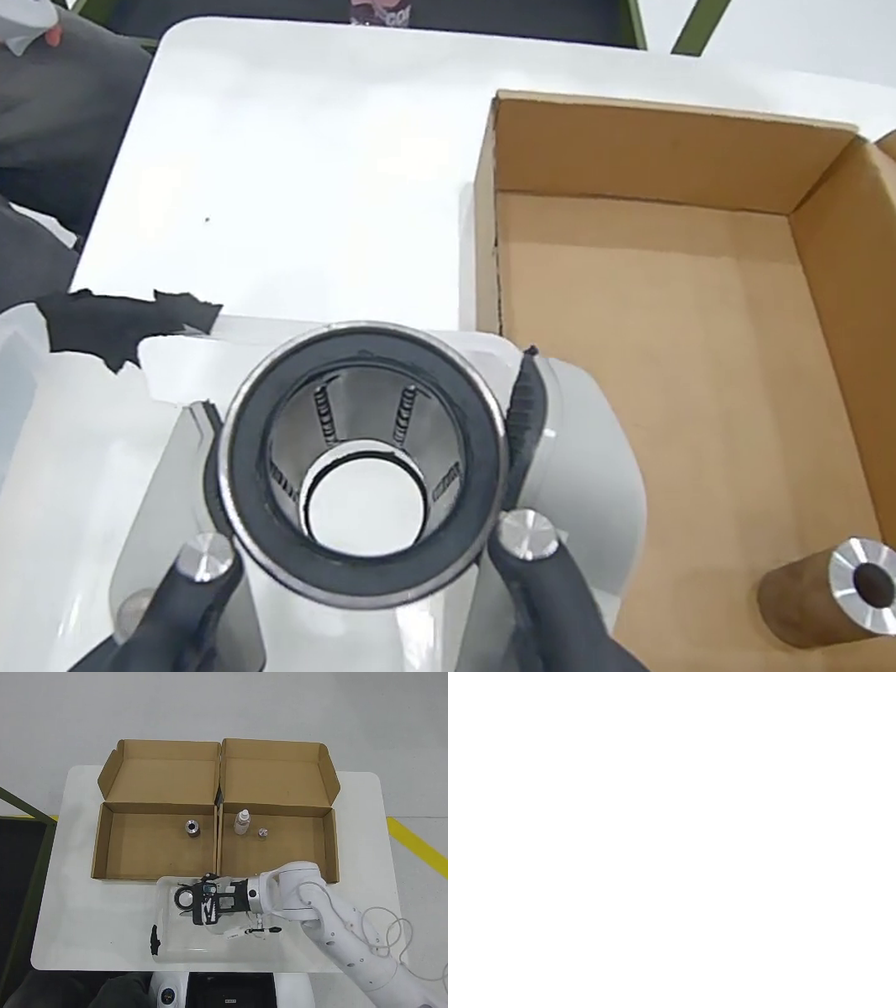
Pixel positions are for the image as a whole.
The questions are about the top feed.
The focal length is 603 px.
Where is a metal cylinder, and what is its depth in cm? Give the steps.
Position in the image: (843, 597)
Endpoints: (832, 549), (846, 644)
Apparent span = sqrt((846 - 832)^2 + (644 - 549)^2) = 96 px
Real span: about 3.8 cm
Depth = focal length * real span / apparent span = 603 * 3.8 / 96 = 23.9 cm
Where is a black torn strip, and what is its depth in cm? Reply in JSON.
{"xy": [106, 325], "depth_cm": 21.5}
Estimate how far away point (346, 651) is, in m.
0.26
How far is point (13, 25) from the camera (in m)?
0.47
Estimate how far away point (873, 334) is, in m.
0.30
